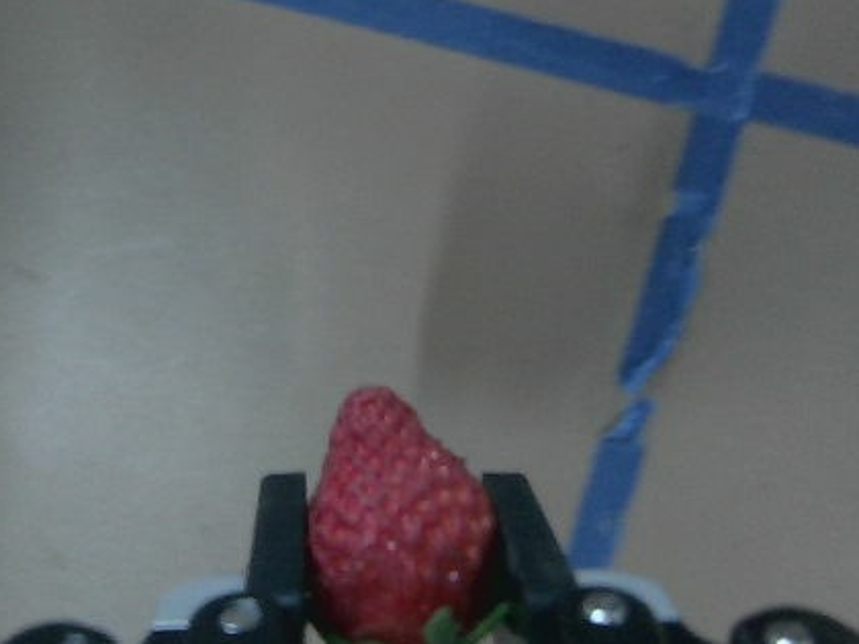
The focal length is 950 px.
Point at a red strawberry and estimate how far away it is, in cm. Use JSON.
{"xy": [403, 522], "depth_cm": 13.0}
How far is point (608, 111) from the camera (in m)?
0.186
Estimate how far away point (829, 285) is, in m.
0.185
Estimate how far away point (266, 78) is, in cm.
19.3
